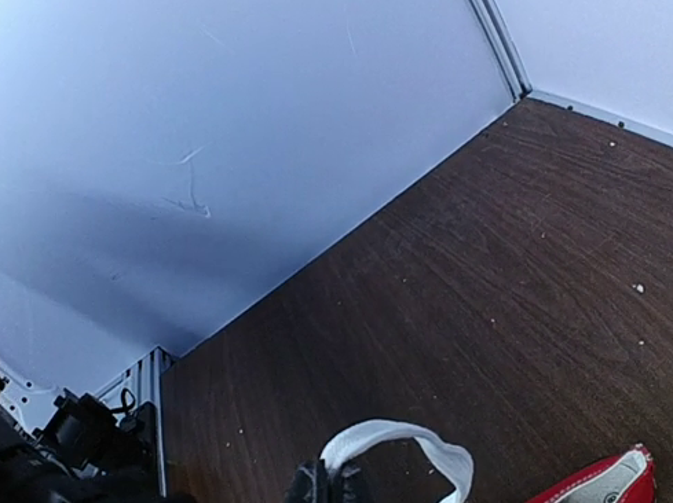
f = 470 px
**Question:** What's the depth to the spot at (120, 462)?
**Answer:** The spot at (120, 462) sits 49.6cm from the camera.

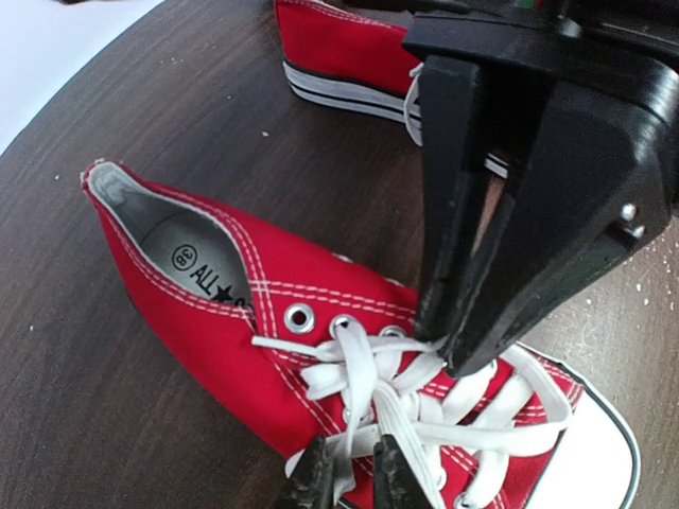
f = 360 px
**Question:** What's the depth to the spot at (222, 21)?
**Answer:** The spot at (222, 21) sits 27.9cm from the camera.

